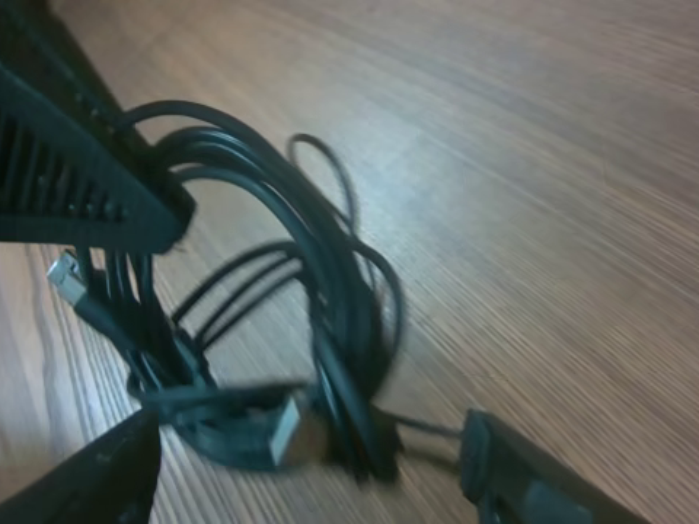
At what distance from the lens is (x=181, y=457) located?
0.302 m

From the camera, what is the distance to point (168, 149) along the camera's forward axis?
0.437 ft

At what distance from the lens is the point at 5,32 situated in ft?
0.372

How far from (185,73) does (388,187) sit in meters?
0.285

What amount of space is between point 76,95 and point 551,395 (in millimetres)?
247

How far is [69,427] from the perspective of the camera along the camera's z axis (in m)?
0.342

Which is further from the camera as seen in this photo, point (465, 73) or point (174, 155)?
point (465, 73)

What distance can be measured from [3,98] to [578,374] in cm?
26.6

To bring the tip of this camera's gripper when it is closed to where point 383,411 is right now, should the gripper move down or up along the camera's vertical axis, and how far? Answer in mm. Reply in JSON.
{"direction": "down", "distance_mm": 51}

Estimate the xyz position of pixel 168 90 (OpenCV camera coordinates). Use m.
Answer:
(-0.189, -0.179, 0.479)

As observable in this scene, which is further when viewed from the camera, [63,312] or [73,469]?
[63,312]

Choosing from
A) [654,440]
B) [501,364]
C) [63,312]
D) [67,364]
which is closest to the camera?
[654,440]

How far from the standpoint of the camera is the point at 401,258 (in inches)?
12.26

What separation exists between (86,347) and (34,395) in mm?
59

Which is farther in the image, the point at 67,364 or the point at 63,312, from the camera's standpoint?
the point at 63,312

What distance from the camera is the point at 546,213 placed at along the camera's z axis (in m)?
0.293

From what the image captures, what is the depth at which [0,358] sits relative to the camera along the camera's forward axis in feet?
1.307

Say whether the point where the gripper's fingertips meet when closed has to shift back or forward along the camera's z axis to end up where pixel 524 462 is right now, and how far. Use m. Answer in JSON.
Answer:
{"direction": "back", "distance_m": 0.023}

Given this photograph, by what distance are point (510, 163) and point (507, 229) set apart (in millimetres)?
48

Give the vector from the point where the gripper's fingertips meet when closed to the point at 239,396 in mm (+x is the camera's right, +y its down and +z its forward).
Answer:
(-24, 3, 35)

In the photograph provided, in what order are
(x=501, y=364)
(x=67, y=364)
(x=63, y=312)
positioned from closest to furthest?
(x=501, y=364) → (x=67, y=364) → (x=63, y=312)

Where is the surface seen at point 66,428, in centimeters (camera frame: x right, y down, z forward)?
(-21.5, 12.7, 34.3)

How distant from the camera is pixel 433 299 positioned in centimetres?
29.3

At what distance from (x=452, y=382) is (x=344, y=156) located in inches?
7.32

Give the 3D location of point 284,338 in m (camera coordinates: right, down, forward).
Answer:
(-0.044, 0.051, 0.315)

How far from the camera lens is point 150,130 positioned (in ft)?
1.513

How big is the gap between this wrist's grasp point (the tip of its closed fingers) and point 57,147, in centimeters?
9.8
